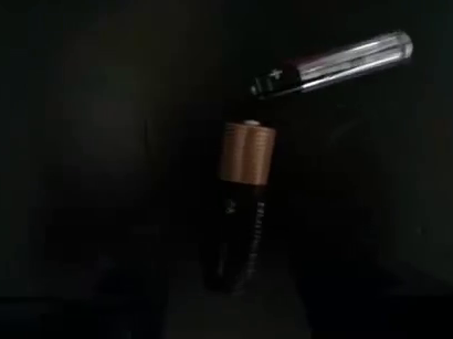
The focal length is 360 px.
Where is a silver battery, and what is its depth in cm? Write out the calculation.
Pixel: (337, 62)
Edge pixels: (251, 93), (413, 42)
Size in the image = √((413 - 251)² + (93 - 42)²) = 170 px
True size ≈ 4.4 cm
Distance = focal length · true size / size in the image = 360 · 4.4 / 170 = 9.3 cm
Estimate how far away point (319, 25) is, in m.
0.102
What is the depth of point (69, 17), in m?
0.102
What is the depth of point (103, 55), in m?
0.103
